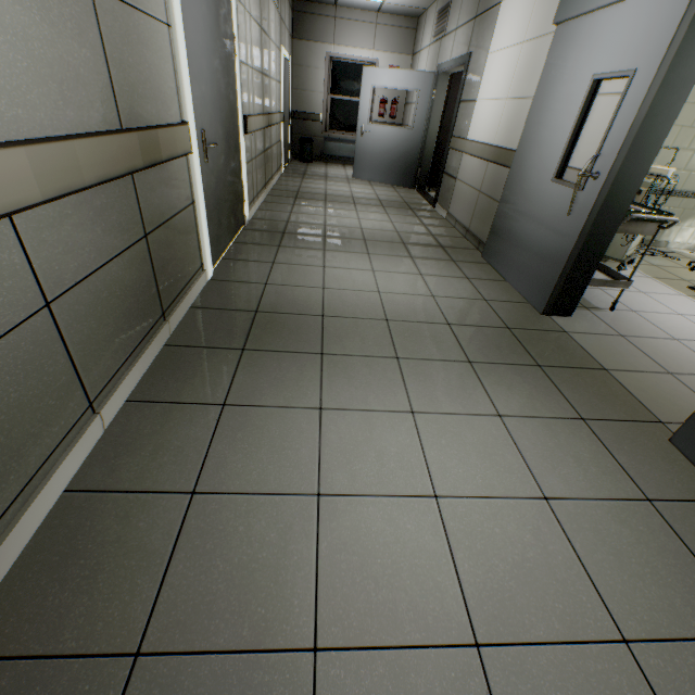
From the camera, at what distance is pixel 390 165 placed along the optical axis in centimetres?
758

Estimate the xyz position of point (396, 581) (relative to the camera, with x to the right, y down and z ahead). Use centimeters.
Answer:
(17, 81, 120)

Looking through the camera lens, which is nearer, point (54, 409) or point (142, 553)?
point (142, 553)

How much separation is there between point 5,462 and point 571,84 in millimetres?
4233

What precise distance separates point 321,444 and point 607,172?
2.69m

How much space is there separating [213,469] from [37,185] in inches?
46.4

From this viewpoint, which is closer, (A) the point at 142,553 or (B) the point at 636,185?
(A) the point at 142,553

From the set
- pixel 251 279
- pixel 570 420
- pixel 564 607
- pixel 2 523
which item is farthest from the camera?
pixel 251 279

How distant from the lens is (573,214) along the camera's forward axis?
8.98 ft

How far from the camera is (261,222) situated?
4.54 meters

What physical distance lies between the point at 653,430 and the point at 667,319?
197 centimetres

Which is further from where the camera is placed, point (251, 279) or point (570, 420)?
point (251, 279)

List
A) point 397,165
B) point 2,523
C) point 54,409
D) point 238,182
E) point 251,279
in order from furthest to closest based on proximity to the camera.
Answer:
point 397,165 > point 238,182 > point 251,279 > point 54,409 > point 2,523

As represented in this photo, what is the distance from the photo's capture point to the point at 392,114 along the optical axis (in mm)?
9312

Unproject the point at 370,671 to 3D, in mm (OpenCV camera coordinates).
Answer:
(67, 934, 1001)

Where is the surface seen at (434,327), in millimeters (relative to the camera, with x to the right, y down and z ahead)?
(680, -156, 2703)

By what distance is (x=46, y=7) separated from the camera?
1156mm

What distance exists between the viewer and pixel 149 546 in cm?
121

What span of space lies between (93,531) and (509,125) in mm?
4965

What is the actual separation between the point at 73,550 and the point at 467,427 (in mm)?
1726

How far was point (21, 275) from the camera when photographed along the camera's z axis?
44.1 inches

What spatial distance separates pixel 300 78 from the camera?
895cm

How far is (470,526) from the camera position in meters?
1.39
